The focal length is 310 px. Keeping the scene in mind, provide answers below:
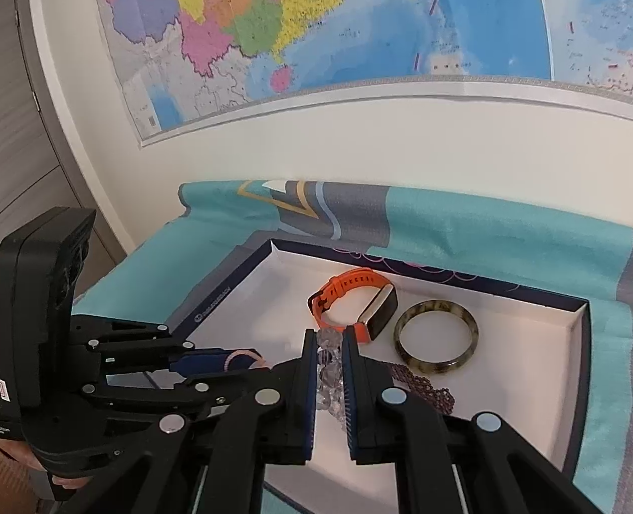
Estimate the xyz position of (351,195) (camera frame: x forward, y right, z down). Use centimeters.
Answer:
(33.1, 3.8, -6.8)

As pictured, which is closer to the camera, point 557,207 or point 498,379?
point 498,379

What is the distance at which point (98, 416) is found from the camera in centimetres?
9.6

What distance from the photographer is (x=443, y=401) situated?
0.16m

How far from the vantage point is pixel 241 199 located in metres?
0.45

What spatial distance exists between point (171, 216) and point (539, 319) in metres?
0.82

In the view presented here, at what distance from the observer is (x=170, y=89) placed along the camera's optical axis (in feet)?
1.42

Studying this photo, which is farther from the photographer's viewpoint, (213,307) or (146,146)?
(146,146)

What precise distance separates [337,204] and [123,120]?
652 mm

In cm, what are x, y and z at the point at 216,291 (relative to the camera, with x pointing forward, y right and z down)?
(27.6, -9.3, 3.2)

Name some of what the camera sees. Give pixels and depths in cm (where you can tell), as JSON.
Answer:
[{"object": "clear crystal bead bracelet", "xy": [329, 368]}, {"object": "map", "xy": [375, 15], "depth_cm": 20.5}]

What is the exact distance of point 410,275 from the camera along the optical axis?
0.768 feet

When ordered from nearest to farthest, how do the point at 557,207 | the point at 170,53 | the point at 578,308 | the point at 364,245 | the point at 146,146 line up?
the point at 578,308 < the point at 557,207 < the point at 364,245 < the point at 170,53 < the point at 146,146

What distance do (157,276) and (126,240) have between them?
1.14 m

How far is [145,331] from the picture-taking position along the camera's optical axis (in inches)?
7.01

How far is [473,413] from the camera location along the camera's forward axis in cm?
15.1

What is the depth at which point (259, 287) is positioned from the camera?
0.993 feet

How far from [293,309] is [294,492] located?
155 millimetres
